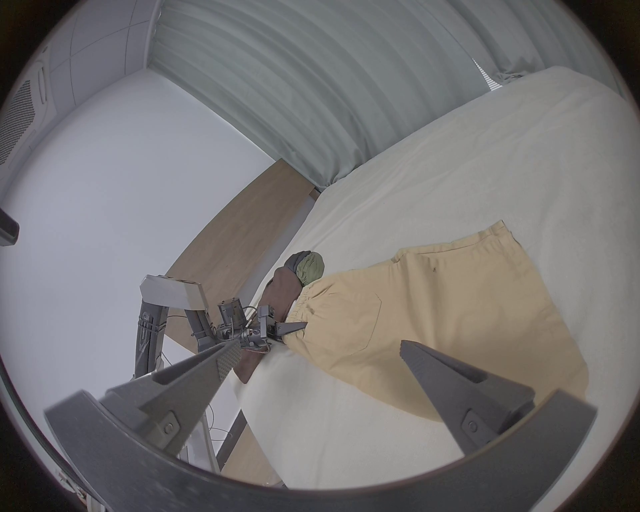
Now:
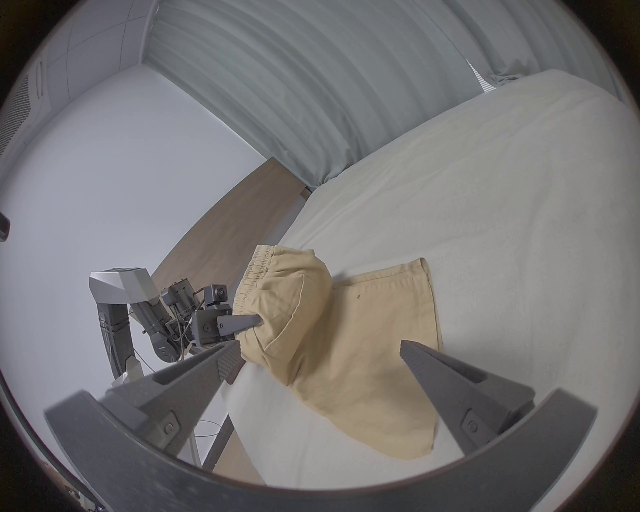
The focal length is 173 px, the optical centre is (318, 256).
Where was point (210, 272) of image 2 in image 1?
[222, 273]
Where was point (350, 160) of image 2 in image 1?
[359, 160]
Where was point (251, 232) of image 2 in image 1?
[262, 233]
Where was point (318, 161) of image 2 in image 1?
[326, 161]
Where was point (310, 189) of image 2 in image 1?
[319, 190]
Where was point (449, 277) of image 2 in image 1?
[464, 276]
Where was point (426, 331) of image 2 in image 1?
[443, 329]
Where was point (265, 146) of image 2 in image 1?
[274, 148]
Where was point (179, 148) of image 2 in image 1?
[188, 151]
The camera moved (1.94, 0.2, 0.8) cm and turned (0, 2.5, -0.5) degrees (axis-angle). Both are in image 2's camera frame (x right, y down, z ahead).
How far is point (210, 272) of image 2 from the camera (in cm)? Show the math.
In image 1: (222, 273)
Lens distortion: too large to triangulate
Estimated depth ≈ 88.5 cm
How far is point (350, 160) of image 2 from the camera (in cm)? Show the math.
In image 1: (359, 160)
Lens distortion: too large to triangulate
Estimated depth ≈ 112.6 cm
